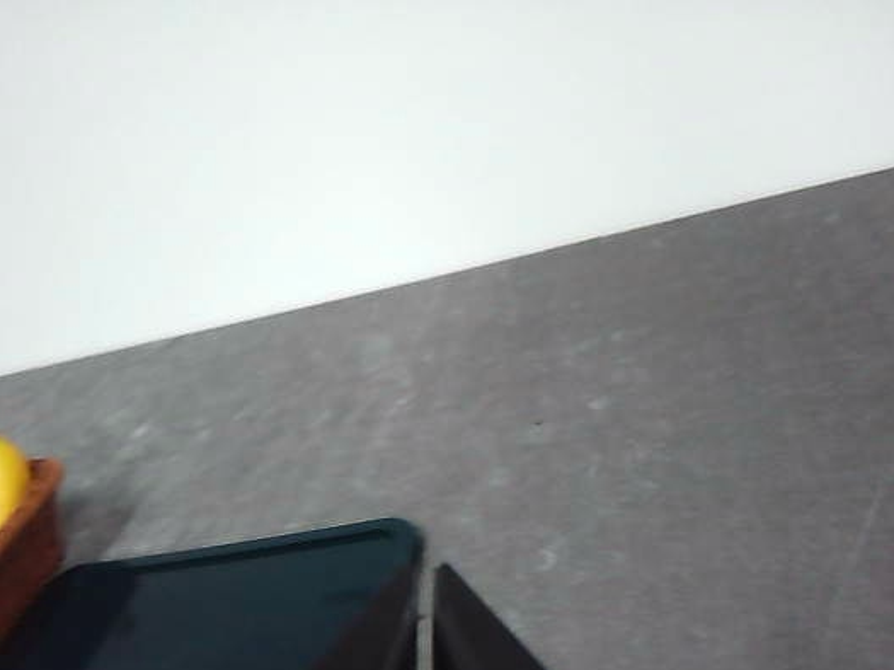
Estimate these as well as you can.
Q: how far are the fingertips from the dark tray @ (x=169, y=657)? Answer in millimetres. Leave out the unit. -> 351
